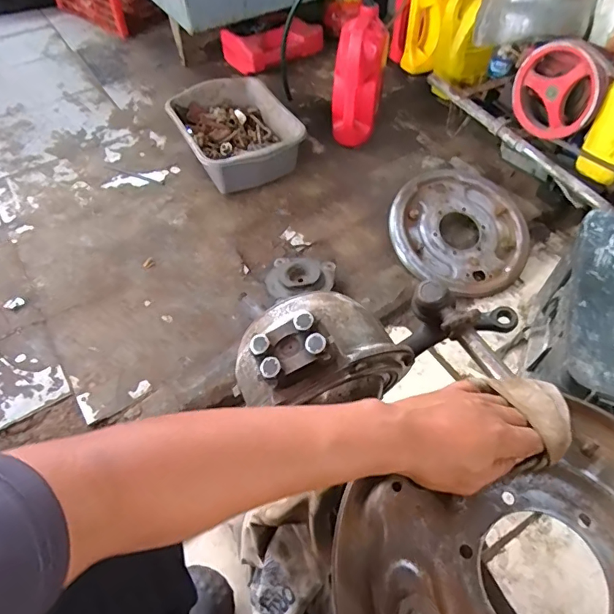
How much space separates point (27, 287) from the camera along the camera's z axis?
91.2 centimetres

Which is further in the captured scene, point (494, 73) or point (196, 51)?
point (196, 51)

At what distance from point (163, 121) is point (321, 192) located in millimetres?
467

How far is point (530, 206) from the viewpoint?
103.1cm

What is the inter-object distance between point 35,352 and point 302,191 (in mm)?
648

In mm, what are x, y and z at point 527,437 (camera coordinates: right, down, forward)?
(172, 102, 363)

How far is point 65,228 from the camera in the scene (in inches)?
39.66

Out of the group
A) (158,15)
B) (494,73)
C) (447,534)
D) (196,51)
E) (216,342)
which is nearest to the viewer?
(447,534)

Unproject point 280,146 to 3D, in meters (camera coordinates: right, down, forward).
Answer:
(-0.059, -0.353, 1.026)

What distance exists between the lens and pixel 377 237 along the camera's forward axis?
3.330ft

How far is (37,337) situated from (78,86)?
796 millimetres

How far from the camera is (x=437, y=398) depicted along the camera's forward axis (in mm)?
371

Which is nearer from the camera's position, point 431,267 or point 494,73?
point 431,267

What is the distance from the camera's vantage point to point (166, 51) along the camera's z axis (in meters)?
1.334

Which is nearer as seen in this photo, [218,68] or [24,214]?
[24,214]

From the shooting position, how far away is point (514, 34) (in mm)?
959

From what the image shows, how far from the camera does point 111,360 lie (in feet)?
2.733

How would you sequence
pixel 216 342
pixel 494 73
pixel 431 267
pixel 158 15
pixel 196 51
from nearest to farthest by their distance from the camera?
pixel 216 342
pixel 431 267
pixel 494 73
pixel 196 51
pixel 158 15

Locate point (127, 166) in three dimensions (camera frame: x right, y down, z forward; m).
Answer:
(-0.435, -0.339, 1.128)

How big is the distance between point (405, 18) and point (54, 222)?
39.52 inches

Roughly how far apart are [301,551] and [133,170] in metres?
0.942

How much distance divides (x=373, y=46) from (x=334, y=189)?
12.08 inches

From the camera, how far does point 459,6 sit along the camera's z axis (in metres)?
1.102
